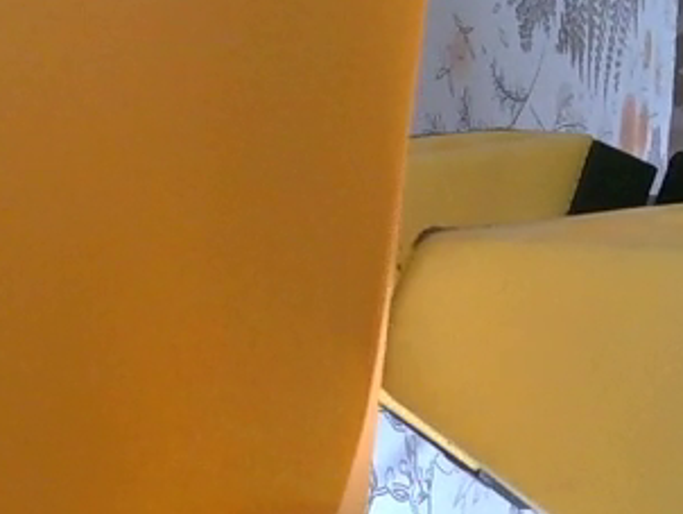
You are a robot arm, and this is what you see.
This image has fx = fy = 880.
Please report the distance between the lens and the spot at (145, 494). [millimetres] I'd say 106 millimetres.
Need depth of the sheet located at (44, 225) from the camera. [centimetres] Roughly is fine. Roughly 9 centimetres.
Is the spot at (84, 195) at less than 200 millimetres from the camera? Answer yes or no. Yes.
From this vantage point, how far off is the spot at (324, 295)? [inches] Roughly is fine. Looks like 4 inches.
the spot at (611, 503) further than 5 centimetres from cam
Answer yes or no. Yes.
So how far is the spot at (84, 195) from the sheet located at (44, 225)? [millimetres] It comes to 6 millimetres.
